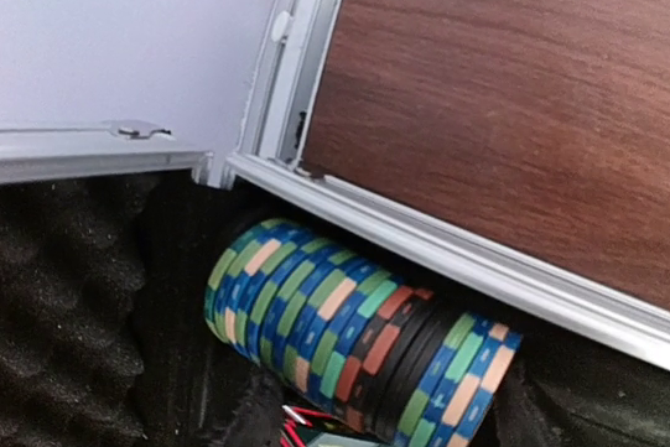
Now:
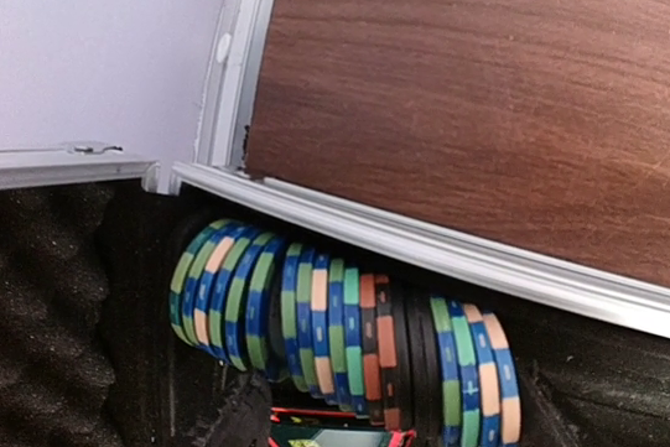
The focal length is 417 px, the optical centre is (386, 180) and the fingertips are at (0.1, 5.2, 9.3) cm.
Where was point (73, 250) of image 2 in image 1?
[111, 240]
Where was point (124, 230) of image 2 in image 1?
[167, 221]
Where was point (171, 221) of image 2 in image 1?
[221, 217]
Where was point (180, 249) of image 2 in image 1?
[224, 246]
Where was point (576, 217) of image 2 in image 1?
[649, 253]
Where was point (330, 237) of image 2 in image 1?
[383, 248]
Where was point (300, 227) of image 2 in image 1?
[356, 235]
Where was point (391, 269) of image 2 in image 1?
[445, 286]
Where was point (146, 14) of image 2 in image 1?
out of view
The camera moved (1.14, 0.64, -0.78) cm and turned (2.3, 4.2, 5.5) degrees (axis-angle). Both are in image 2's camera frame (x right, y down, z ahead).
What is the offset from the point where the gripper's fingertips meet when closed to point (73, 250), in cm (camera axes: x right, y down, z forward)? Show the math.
In image 1: (111, 240)
Lens distortion: large, but it has little effect on this depth
Without the rotation = (111, 240) rotated by (-2.3, -4.2, -5.5) degrees = (71, 290)
Shift in y = 290 - 250 = 40 px
Pixels from centre = 290 - 180 = 110 px
Depth = (focal length * move down - pixels from centre * move ahead) / shift = (417 * 0.64 - 110 * (-0.78)) / 40 = (266.88 - (-85.8)) / 40 = 352.68 / 40 = 8.8 cm
Right of the camera ~ -8.3 cm
Down from the camera ~ 1.9 cm
From the fingertips = (right, down, depth) - fingertips = (-8.3, 1.9, 8.8) - (0.1, 5.2, 9.3) = (-8.4, -3.3, -0.5) cm
Between the fingers? no
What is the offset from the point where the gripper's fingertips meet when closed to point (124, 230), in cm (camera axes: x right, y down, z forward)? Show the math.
In image 1: (167, 221)
Lens distortion: large, but it has little effect on this depth
Without the rotation = (167, 221) rotated by (-2.3, -4.2, -5.5) degrees = (131, 263)
Shift in y = 263 - 230 = 33 px
Pixels from centre = 263 - 180 = 83 px
Depth = (focal length * move down - pixels from centre * move ahead) / shift = (417 * 0.64 - 83 * (-0.78)) / 33 = (266.88 - (-64.74)) / 33 = 331.62 / 33 = 10.0 cm
Right of the camera ~ -7.3 cm
Down from the camera ~ 1.4 cm
From the fingertips = (right, down, depth) - fingertips = (-7.3, 1.4, 10.0) - (0.1, 5.2, 9.3) = (-7.4, -3.8, 0.7) cm
Between the fingers? no
